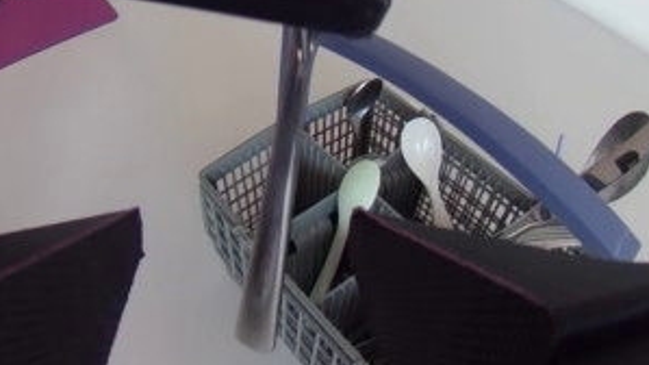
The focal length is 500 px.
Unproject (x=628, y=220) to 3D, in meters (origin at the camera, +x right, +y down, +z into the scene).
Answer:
(0.300, 0.050, 0.421)

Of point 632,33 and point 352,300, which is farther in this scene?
point 632,33

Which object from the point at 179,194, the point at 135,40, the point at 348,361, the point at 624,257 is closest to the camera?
the point at 624,257

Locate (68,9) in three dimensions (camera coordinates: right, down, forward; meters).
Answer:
(-0.378, -0.248, 0.628)

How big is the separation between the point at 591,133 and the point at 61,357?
21.61 inches

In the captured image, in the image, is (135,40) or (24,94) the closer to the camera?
(24,94)

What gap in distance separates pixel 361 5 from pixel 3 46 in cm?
67.9

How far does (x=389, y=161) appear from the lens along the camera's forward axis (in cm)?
32.1

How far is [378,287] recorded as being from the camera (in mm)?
110

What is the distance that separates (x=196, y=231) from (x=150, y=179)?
0.077 meters

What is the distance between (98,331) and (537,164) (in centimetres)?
15.7

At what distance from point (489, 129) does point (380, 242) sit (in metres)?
0.101

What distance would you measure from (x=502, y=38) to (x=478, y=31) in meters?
0.034

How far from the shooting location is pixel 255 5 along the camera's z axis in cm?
9.6

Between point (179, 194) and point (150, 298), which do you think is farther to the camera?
point (179, 194)

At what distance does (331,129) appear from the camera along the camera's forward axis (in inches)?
14.10

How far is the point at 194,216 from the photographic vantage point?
0.417m

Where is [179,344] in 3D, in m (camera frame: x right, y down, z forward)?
(-0.103, 0.124, 0.344)

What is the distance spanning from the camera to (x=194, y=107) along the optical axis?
50.3 cm

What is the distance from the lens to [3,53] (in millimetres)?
559

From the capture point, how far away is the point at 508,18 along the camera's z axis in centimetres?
63.5

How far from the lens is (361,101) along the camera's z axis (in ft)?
1.138

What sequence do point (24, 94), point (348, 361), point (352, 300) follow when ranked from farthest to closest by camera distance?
1. point (24, 94)
2. point (352, 300)
3. point (348, 361)
